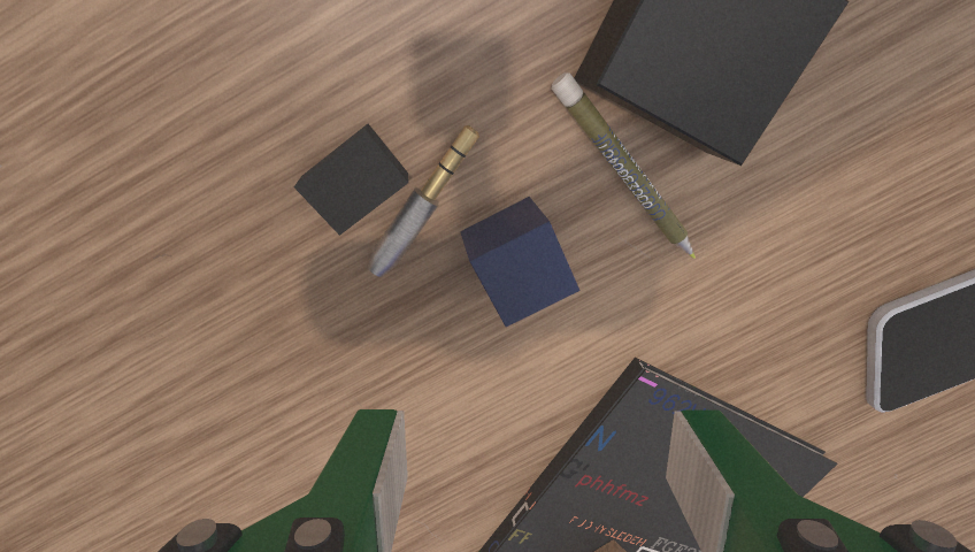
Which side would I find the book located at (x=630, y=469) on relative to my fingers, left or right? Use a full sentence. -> The book located at (x=630, y=469) lies to the gripper's right.
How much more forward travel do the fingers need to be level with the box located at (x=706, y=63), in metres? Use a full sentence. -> Ignoring sideways offset, the box located at (x=706, y=63) is ahead of the fingertips along the gripper's axis by 0.09 m.
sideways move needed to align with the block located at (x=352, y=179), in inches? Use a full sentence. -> The sideways correction needed to align the end effector with the block located at (x=352, y=179) is 2 in left.
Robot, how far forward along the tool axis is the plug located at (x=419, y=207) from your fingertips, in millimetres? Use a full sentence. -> The forward distance from the fingertips along the gripper's pointing direction to the plug located at (x=419, y=207) is 96 mm.
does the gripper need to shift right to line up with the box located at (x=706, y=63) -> yes
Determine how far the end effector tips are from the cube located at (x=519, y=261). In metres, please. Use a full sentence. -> Distance from the claw tips to the cube located at (x=519, y=261) is estimated at 0.08 m.
